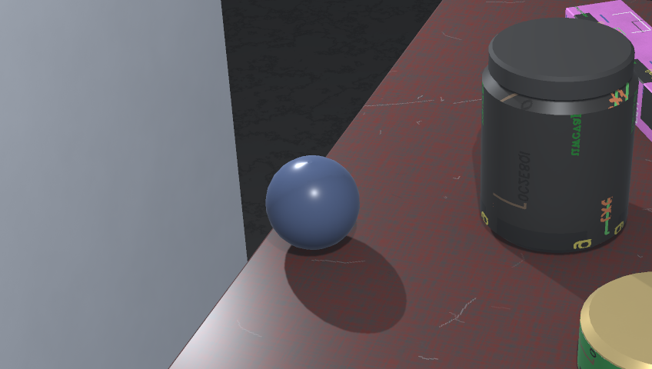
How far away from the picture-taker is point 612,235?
73.6cm

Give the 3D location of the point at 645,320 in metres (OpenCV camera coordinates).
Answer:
(0.156, 0.067, 0.623)

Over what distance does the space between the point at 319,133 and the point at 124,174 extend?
142.4 centimetres

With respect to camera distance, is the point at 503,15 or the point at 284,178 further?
the point at 503,15

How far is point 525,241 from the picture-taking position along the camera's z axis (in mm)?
732

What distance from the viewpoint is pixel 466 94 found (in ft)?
2.982

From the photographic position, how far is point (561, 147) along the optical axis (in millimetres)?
693

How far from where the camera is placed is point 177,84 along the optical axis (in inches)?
44.86

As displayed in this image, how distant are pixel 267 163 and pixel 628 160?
66.95 inches

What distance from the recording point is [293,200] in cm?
71.9

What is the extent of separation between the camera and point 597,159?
0.700 meters

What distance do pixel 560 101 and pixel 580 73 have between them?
18mm

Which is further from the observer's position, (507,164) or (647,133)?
(647,133)

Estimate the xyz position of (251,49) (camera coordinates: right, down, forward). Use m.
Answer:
(-0.164, -0.299, 2.825)

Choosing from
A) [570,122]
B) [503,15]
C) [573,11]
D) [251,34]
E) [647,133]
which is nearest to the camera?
[570,122]

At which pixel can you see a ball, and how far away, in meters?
(312, 202), 0.717 meters

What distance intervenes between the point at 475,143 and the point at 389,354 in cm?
22.6

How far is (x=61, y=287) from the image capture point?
100.5 cm
